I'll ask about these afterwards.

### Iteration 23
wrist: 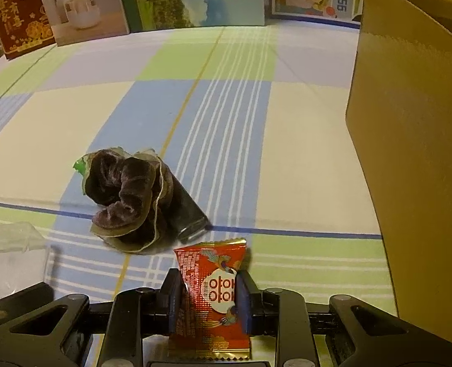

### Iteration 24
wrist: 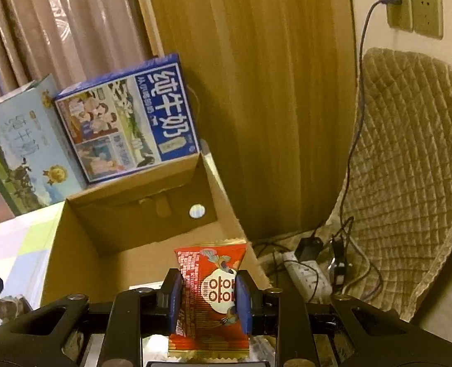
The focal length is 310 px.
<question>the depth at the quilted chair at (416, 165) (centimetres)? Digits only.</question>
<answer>56.8</answer>
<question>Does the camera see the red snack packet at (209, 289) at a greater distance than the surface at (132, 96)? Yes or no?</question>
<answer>no</answer>
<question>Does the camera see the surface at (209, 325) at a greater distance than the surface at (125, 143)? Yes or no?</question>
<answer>no</answer>
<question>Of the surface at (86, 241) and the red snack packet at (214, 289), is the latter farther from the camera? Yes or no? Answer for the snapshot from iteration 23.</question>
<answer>no</answer>
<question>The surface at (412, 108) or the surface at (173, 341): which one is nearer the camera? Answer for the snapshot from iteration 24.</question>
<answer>surface at (173, 341)</answer>
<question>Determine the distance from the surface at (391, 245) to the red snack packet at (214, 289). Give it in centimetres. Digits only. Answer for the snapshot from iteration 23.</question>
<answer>11.0</answer>
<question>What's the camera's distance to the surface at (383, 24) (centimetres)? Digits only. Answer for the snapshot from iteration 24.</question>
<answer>61.2</answer>
